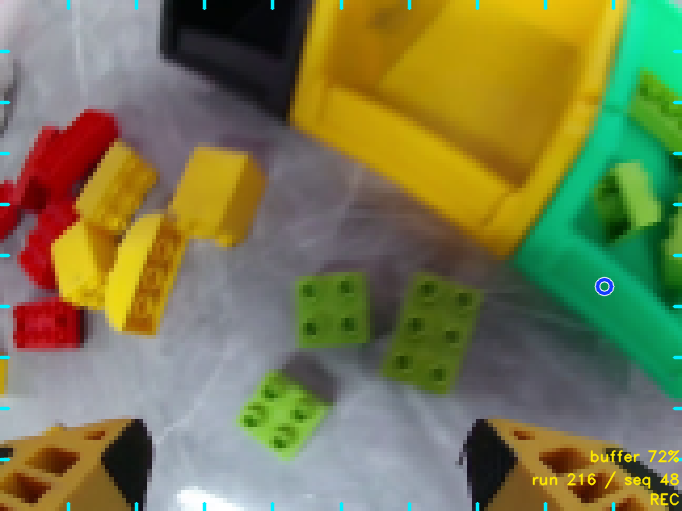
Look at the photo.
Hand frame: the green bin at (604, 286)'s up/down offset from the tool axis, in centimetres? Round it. 1 cm up
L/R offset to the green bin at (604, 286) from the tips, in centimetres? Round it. 12 cm to the right
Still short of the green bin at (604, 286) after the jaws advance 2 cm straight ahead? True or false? true
